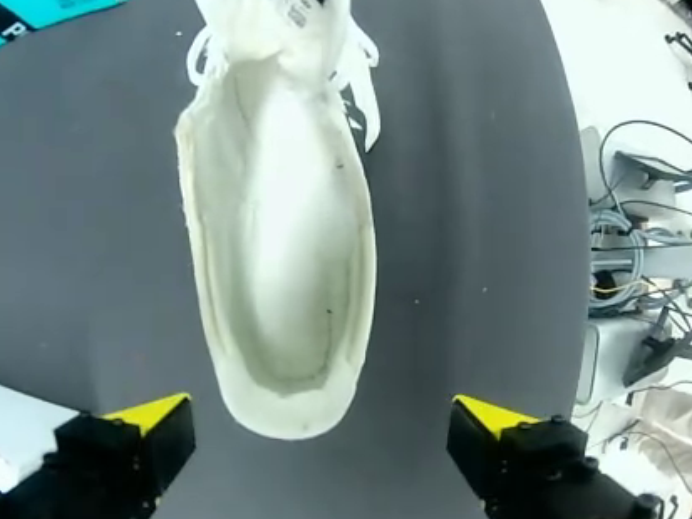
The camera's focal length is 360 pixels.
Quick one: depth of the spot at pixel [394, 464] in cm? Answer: 22.6 cm
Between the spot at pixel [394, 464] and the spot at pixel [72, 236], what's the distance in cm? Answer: 29.7 cm
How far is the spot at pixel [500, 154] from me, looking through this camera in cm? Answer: 24.5 cm
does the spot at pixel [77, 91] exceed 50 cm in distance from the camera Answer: no
